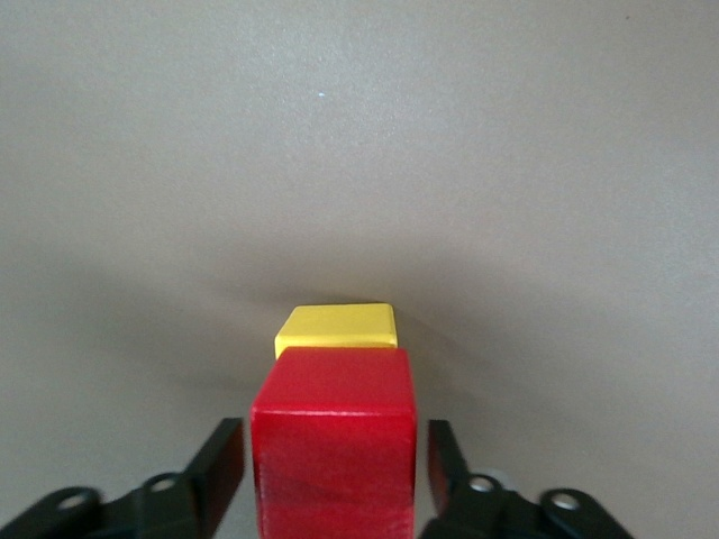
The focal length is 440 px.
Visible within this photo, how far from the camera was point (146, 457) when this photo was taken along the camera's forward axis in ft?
0.797

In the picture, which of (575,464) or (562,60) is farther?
(575,464)

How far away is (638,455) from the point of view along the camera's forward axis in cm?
23.5

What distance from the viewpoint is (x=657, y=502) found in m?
0.240

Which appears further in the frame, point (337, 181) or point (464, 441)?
point (464, 441)

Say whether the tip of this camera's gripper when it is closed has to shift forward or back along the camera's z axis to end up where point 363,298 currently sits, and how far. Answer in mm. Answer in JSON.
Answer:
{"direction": "forward", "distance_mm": 57}

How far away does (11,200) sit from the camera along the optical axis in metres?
0.216

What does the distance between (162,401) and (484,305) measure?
0.589 ft

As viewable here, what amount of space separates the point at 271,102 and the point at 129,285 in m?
0.118

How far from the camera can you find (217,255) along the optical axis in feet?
0.719

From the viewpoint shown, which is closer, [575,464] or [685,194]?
[685,194]

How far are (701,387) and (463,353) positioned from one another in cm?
12.7

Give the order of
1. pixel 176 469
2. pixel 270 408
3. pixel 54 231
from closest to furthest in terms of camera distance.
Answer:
1. pixel 270 408
2. pixel 54 231
3. pixel 176 469

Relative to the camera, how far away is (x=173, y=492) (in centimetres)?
10.8

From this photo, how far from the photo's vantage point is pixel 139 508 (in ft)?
0.339

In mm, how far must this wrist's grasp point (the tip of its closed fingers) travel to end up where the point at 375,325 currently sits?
50

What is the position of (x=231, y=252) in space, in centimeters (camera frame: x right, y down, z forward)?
(-6.6, -1.1, 21.8)

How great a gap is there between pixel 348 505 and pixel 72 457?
0.194m

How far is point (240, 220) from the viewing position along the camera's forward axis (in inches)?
8.47

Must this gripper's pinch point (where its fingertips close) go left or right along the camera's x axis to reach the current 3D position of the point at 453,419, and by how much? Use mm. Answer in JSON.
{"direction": "right", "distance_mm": 59}

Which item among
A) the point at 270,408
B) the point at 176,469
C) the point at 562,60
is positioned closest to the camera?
the point at 270,408

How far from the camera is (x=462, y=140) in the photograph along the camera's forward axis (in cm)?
20.5

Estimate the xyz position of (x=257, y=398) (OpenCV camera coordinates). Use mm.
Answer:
(-34, 40, 139)

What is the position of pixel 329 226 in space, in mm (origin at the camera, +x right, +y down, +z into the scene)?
(-16, -24, 215)

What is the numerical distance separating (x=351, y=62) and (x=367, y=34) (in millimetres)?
14

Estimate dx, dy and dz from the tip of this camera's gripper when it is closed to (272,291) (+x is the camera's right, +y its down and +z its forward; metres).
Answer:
(-0.036, -0.054, 0.058)

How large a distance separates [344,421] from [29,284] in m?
0.196
